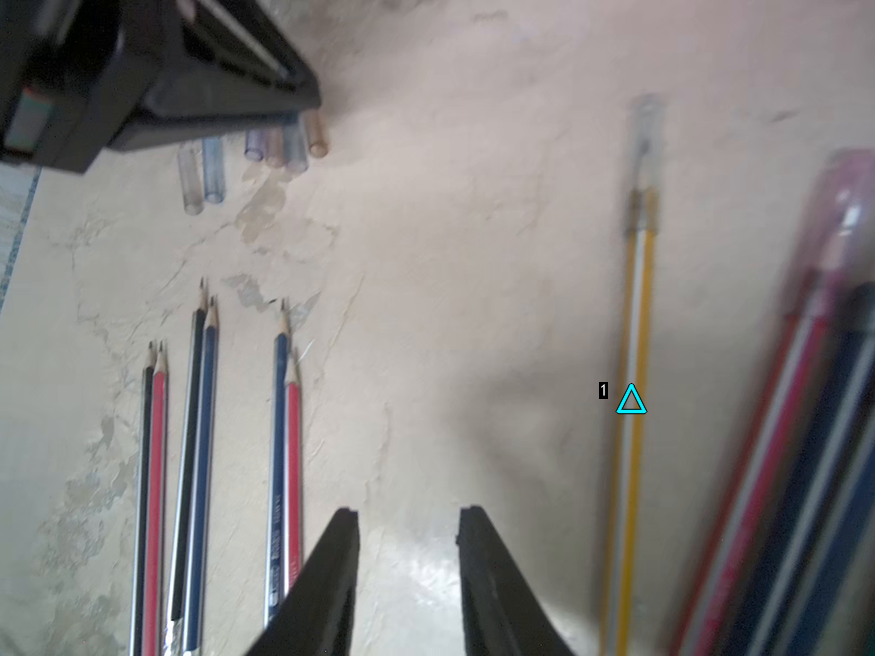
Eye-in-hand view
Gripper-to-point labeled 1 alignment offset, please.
7.1 centimetres right, 1.5 centimetres up
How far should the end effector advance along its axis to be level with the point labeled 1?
3.5 centimetres
